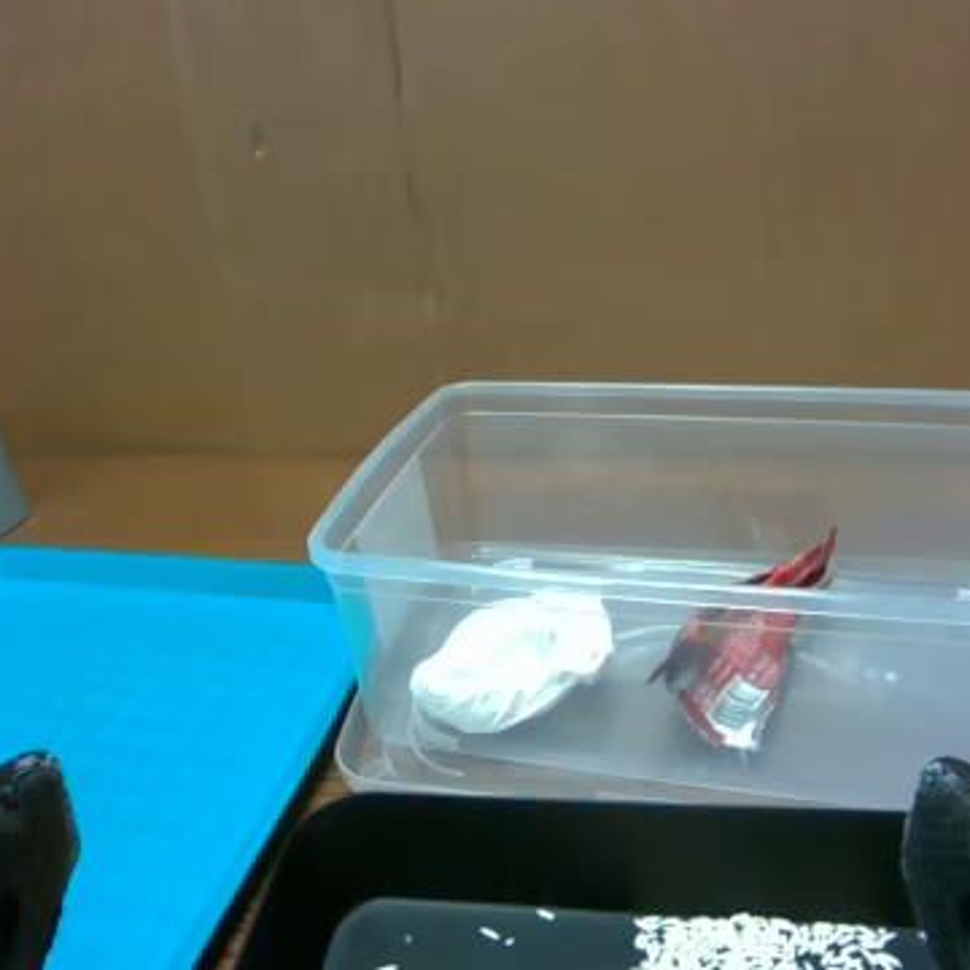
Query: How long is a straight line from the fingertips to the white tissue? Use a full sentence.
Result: The gap between the jaw tips and the white tissue is about 26.9 cm.
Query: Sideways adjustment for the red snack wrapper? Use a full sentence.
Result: With respect to the gripper tips, the lateral displacement of the red snack wrapper is 8.1 cm right.
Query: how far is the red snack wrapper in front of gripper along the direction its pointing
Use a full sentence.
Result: Looking down the gripper's axis, the fingertips are behind the red snack wrapper by 17.7 cm.
